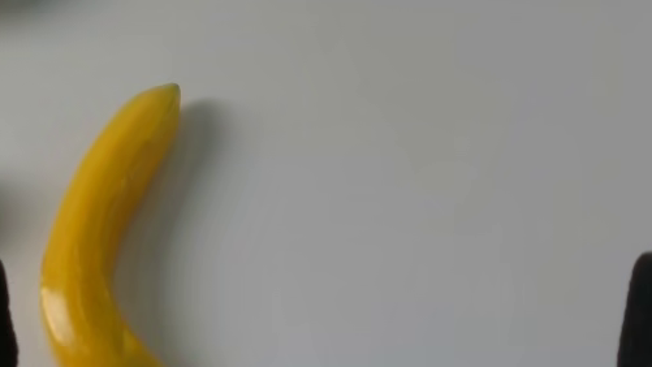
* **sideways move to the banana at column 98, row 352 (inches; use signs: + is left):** 3.3
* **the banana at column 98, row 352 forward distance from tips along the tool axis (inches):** 6.8
